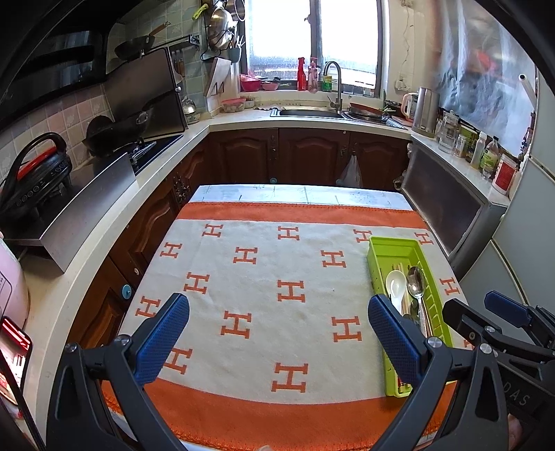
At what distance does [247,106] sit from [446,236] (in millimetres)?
1391

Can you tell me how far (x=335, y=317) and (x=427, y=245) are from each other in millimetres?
321

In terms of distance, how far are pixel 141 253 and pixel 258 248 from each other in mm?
349

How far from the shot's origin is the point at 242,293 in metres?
0.36

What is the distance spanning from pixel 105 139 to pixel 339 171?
1.12 m

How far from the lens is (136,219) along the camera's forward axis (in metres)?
0.48

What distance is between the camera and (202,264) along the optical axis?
412 millimetres

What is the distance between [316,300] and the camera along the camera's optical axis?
0.35 metres

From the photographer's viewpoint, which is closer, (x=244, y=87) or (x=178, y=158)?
(x=178, y=158)

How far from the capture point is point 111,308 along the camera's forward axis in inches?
14.45

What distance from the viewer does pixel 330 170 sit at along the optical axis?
110.8 centimetres

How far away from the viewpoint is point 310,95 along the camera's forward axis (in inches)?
50.40

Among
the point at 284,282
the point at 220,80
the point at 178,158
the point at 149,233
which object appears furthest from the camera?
the point at 220,80

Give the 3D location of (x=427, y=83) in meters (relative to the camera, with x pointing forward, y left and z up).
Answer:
(0.979, -1.140, 1.144)

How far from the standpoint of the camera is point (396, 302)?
31.6 cm

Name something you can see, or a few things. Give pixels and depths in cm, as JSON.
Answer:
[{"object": "cloth", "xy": [264, 277], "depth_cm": 38.9}]

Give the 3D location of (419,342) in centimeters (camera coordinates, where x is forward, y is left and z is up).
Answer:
(6.5, -5.8, -4.4)

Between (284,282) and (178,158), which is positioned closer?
(284,282)
